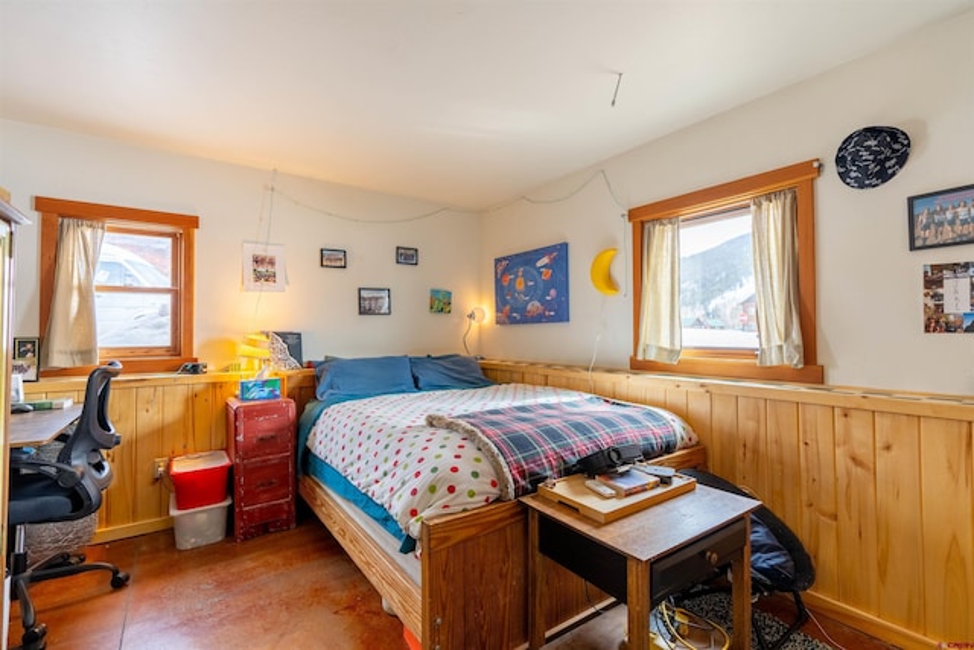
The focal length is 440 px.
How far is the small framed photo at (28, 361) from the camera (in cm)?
250.0
